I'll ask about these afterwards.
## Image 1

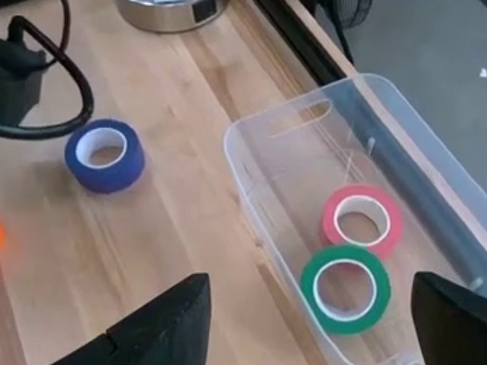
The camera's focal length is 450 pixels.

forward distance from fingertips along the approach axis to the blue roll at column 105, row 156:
29.7 cm
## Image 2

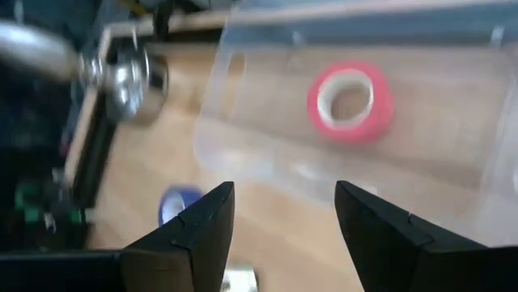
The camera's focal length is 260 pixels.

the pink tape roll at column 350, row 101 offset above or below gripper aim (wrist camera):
1.6 cm up
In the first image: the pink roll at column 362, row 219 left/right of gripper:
right
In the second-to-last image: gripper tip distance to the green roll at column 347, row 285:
22.7 cm
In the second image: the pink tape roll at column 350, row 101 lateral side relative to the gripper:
right
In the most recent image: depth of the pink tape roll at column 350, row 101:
20.7 cm
